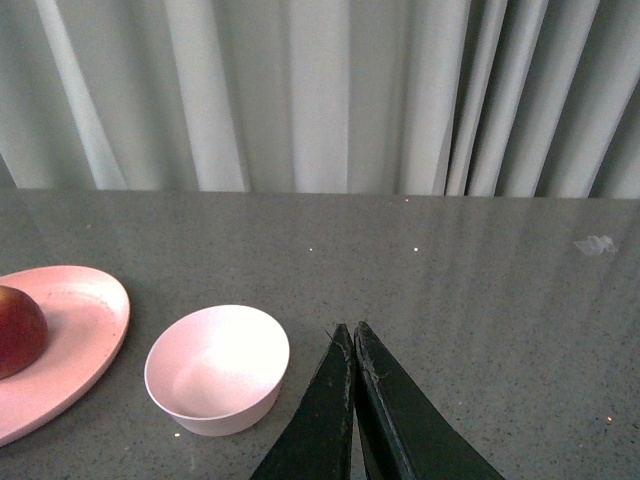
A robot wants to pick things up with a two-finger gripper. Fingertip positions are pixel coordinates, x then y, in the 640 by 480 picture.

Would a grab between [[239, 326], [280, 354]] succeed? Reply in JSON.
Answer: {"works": false, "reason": "too_narrow"}

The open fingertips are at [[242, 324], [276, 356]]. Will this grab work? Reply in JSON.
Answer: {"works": false, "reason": "finger_hits_object"}

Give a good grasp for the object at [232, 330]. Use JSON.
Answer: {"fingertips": [[249, 359], [291, 335]]}

